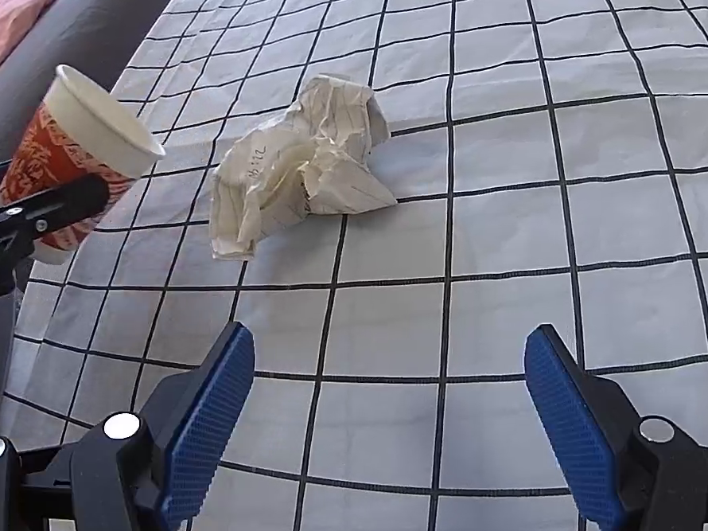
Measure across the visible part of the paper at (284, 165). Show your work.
Real size ~ 8.4 cm
Endpoints: (213, 192), (388, 128)
Size in pixels = sqrt((388 - 213)**2 + (192 - 128)**2) = 186 px
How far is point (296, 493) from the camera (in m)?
0.148
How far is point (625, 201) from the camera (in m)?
0.175
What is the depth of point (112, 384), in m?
0.198
